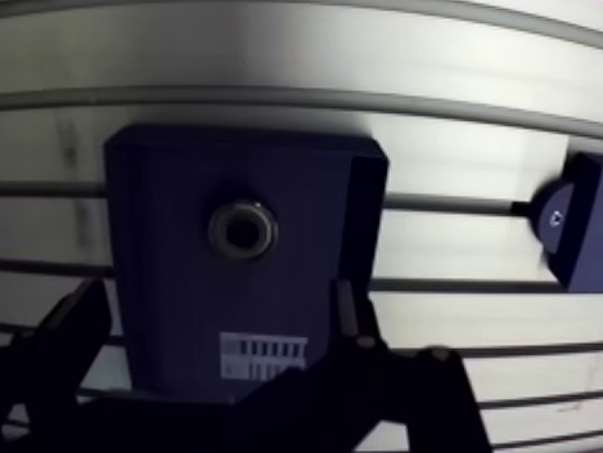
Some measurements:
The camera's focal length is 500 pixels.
1. What is the true 3D distance from point (x=198, y=358) to the housing seen at (x=599, y=228) (centimetres)? Just the number.
24
2. Report the depth value at the housing seen at (x=599, y=228). In centimetres, please. Just the number.
23
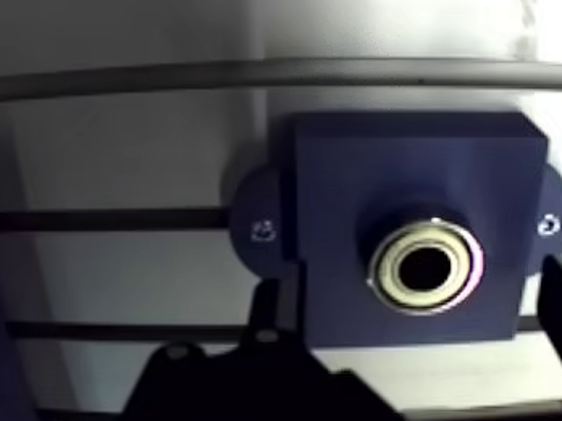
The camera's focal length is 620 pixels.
3. What is the true 3D distance from point (x=543, y=2) to the housing seen at (x=338, y=178) (centimetres)? Just the number.
9
4. Report the depth value at point (x=496, y=166). In centimetres, please. Just the number.
17
